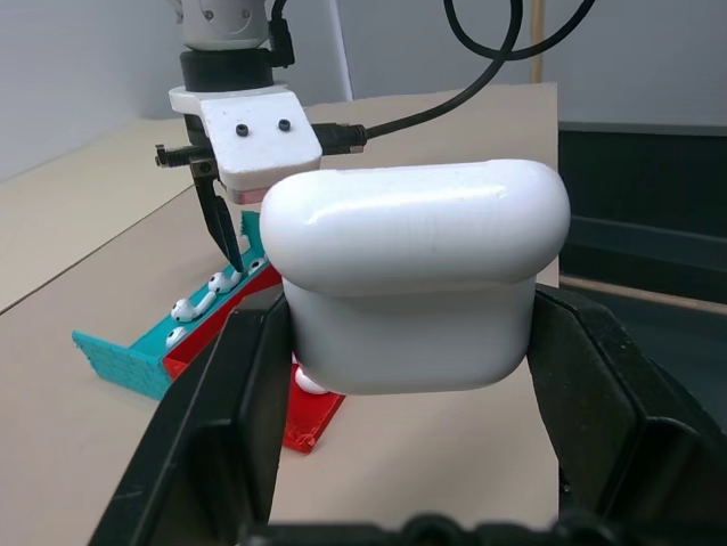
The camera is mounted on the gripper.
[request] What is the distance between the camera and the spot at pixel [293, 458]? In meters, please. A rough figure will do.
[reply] I'd estimate 0.18 meters.
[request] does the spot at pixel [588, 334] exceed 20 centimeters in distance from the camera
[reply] no
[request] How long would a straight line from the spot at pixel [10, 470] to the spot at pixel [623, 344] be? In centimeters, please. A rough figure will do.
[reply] Best guess: 25 centimeters.
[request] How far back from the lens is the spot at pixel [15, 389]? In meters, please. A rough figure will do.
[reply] 0.25 meters from the camera.
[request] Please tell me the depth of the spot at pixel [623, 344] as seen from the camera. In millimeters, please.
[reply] The spot at pixel [623, 344] sits about 69 millimeters away.
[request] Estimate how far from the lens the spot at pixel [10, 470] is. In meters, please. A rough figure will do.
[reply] That's 0.20 meters.
